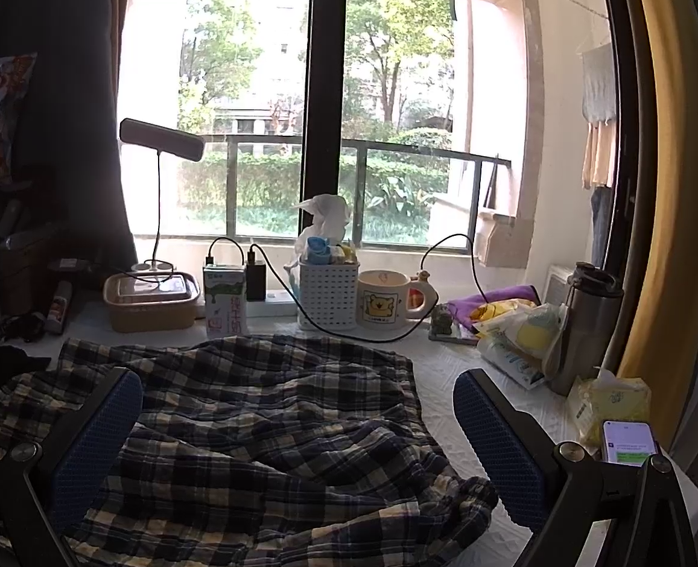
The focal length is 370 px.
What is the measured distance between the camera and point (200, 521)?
0.775ft

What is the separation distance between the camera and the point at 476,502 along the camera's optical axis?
0.24 meters

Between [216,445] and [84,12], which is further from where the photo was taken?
[84,12]

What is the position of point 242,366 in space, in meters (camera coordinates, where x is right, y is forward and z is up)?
(-0.135, 0.460, -0.109)

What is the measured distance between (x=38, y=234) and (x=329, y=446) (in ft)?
2.03

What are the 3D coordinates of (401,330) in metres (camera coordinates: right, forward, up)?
(0.090, 0.627, -0.081)

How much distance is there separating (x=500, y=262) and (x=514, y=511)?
2.27 metres

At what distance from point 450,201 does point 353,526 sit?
7.107 feet

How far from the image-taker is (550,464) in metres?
0.07

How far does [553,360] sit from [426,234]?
1870 mm

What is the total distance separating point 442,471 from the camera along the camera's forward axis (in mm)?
283

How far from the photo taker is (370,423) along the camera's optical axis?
348 mm

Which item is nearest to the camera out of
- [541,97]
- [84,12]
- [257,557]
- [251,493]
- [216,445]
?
[257,557]

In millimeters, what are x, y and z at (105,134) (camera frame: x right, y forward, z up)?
(-409, 495, 254)

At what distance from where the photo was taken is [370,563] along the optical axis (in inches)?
7.83

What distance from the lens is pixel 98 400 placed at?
0.264 ft

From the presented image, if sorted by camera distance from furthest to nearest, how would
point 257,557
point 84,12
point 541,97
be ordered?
point 541,97 > point 84,12 > point 257,557

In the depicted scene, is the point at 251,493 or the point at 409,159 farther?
the point at 409,159

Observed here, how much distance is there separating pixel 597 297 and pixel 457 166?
1902 mm

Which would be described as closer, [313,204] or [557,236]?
[313,204]

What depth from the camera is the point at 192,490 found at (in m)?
0.25

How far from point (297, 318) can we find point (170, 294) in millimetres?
223

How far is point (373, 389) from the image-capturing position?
1.368 feet
